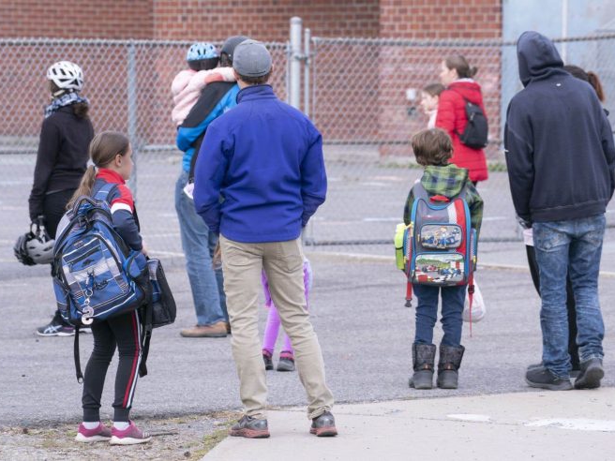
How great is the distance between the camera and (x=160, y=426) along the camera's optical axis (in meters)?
13.3

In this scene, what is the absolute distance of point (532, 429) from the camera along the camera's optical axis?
1271 cm

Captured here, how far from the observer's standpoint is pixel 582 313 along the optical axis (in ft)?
47.6

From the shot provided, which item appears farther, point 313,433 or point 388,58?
point 388,58

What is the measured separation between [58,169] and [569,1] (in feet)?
82.1

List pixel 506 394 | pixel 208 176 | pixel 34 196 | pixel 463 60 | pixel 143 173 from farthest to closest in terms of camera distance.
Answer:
pixel 143 173 > pixel 463 60 > pixel 34 196 > pixel 506 394 > pixel 208 176

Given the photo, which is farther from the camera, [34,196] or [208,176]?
[34,196]

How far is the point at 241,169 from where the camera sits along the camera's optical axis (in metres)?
12.1

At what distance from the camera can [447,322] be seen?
14771 millimetres

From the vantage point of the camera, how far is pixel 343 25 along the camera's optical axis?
52060 mm

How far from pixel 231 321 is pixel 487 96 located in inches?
1196

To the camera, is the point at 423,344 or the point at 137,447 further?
the point at 423,344

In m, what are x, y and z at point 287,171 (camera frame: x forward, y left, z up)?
(12.22, 0.09, 0.27)

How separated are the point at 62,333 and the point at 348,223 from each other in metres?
13.2

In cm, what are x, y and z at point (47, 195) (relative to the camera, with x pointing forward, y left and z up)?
(1763, 171, 23)

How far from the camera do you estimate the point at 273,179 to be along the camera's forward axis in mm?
12165

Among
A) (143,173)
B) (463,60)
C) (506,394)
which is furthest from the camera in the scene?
(143,173)

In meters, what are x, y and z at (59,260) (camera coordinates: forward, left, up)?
(12.41, 1.14, -0.14)

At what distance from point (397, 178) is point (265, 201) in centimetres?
2893

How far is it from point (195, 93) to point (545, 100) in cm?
365

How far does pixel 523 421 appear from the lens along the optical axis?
13.1m

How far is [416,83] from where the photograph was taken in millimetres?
44025

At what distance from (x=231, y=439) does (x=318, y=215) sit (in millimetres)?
20568
